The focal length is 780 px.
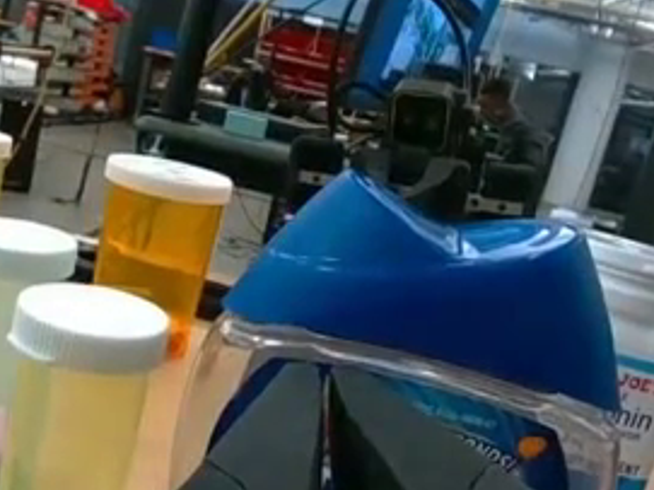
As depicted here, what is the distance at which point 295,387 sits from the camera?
95mm

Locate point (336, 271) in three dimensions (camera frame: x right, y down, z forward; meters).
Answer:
(0.001, 0.005, 0.136)

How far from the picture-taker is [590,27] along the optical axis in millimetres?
4243

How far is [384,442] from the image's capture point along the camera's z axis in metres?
0.08

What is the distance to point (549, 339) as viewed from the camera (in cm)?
13.8

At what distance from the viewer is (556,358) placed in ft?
0.45

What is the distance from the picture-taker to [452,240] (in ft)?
0.46

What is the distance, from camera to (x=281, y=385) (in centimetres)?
9.6

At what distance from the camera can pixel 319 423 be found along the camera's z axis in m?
0.09

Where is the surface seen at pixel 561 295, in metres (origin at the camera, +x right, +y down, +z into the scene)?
(0.040, 0.009, 0.140)

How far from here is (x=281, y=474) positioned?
7.1 cm
